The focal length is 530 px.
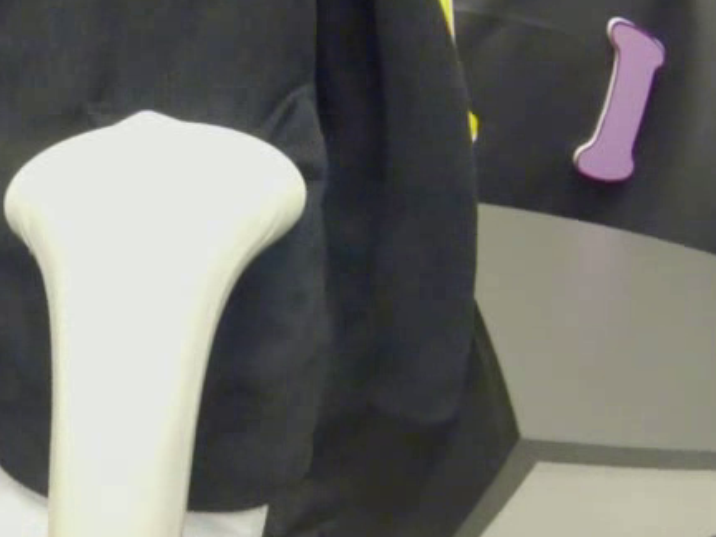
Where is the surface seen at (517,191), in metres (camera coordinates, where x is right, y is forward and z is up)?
(0.243, 0.744, 0.129)

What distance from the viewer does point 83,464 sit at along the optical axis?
0.336ft

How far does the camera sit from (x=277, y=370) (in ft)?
0.832

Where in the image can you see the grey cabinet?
(632, 358)

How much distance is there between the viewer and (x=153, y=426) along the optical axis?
0.113m

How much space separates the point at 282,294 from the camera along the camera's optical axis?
0.238 metres

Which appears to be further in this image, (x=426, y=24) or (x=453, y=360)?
(x=453, y=360)

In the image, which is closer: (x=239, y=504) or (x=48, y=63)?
(x=48, y=63)

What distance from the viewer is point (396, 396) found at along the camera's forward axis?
282 millimetres

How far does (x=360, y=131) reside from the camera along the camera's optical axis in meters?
0.242

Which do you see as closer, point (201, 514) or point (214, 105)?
point (214, 105)

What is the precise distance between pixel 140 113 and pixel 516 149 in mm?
614

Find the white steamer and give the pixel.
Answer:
[135,290]

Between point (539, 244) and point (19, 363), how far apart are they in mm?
401

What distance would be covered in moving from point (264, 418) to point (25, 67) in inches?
8.83

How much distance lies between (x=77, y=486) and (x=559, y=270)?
1.228 ft

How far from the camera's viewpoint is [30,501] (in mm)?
258

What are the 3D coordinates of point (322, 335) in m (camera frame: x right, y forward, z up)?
(-0.018, 0.264, -0.038)

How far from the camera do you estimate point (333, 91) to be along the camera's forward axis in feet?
0.774
